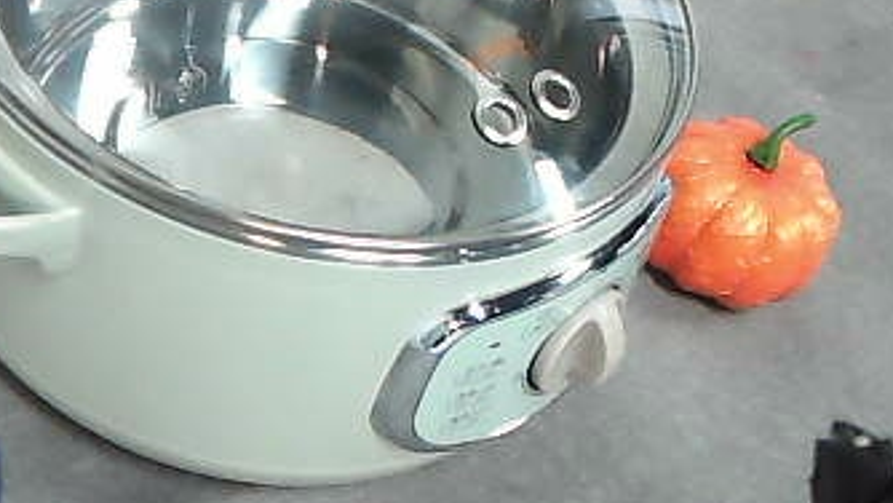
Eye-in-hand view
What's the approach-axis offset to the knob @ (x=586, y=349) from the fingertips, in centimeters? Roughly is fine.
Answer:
approx. 22 cm
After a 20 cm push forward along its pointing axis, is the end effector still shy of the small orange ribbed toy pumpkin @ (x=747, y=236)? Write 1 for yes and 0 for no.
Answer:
1
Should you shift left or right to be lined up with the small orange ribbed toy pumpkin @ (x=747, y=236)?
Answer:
right
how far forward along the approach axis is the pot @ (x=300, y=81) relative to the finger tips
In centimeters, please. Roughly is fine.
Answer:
approx. 38 cm
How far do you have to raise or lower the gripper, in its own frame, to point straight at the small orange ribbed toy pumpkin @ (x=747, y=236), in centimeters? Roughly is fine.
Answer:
10 cm down
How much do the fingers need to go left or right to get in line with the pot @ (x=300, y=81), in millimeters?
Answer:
47 mm to the left
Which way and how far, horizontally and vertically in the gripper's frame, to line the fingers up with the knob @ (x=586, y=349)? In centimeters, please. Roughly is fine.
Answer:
5 cm to the right / 9 cm down
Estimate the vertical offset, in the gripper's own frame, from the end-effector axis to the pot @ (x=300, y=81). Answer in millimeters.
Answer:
50 mm down
